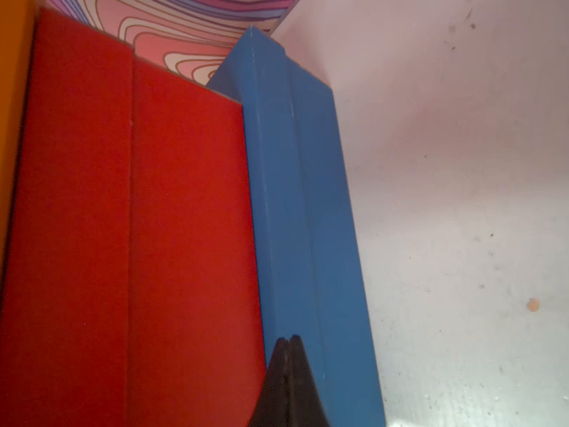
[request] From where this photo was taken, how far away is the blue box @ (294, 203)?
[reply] I'd estimate 18.6 cm.
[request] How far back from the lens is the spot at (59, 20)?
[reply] That's 12.2 cm.
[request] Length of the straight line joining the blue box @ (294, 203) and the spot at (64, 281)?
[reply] Roughly 13.4 cm in a straight line.
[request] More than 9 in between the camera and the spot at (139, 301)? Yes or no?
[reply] No.
